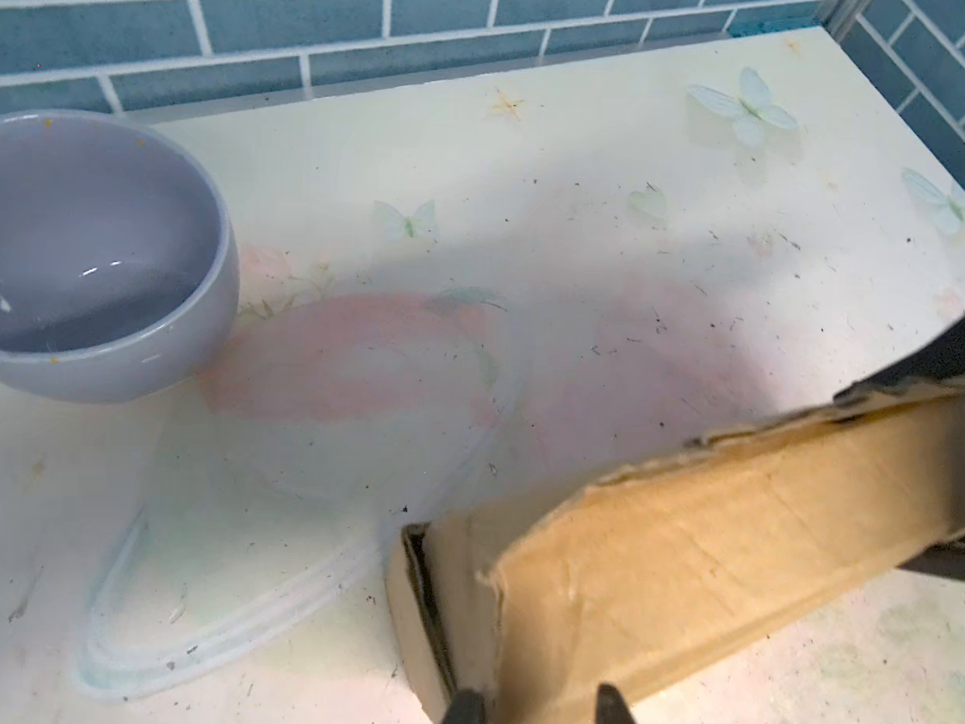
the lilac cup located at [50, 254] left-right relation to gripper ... left
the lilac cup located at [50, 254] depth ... 260 mm
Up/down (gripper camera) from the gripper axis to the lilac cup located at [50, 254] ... up
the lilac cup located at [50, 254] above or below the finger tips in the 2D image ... above
